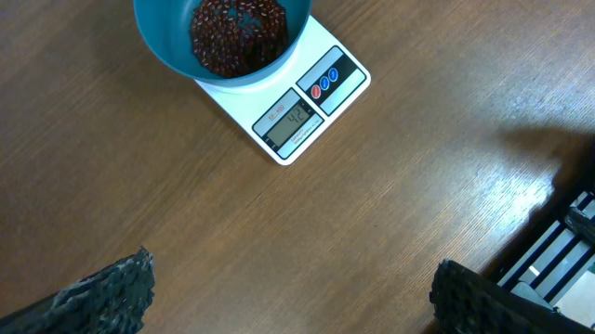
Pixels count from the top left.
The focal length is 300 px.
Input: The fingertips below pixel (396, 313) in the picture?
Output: no
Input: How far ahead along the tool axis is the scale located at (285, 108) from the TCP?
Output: 28 cm
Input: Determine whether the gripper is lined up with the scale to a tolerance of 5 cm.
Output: yes
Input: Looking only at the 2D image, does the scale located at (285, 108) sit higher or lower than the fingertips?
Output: higher
